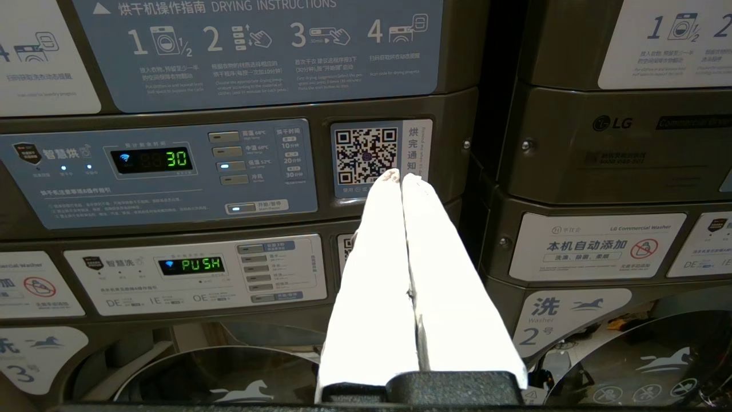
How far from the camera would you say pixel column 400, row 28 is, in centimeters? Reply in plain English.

Pixel column 400, row 28 lies at roughly 31.9 centimeters from the camera.

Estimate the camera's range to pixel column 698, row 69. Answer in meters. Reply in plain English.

Looking through the camera, pixel column 698, row 69 is about 0.347 meters away.

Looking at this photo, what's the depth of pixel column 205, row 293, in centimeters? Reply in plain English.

Pixel column 205, row 293 lies at roughly 45.9 centimeters from the camera.

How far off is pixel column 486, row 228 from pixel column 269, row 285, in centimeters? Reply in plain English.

The segment joining pixel column 269, row 285 and pixel column 486, row 228 has a length of 28.8 centimeters.

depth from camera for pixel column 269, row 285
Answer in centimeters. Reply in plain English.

The z-distance from the camera to pixel column 269, row 285 is 45.8 centimeters.

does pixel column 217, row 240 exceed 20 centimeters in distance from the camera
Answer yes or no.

yes

